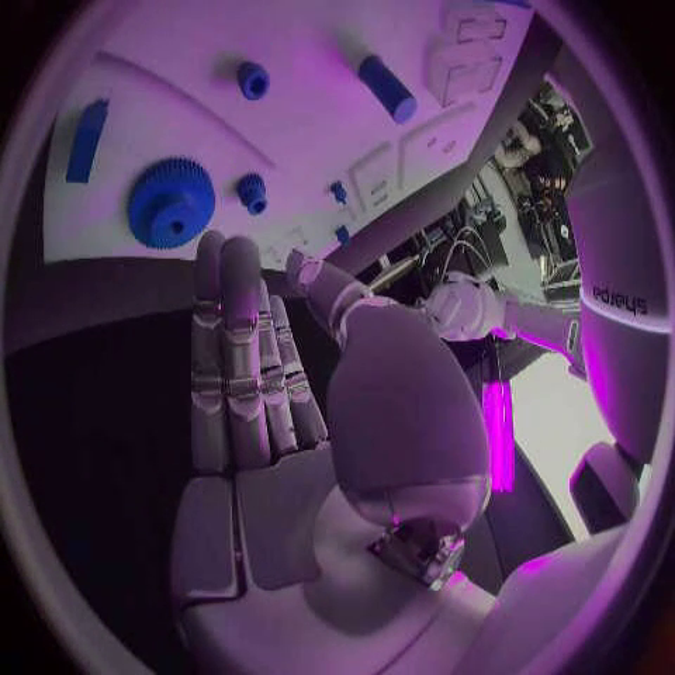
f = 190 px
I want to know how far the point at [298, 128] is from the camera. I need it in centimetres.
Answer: About 10.5 centimetres.
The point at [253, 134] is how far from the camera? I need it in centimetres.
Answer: About 9.2 centimetres.
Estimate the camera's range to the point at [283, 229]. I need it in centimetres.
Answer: About 21.7 centimetres.
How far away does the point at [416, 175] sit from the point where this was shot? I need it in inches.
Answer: About 9.3 inches.
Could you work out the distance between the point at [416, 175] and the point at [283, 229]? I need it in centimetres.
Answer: About 21.5 centimetres.
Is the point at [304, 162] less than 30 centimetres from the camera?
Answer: Yes.
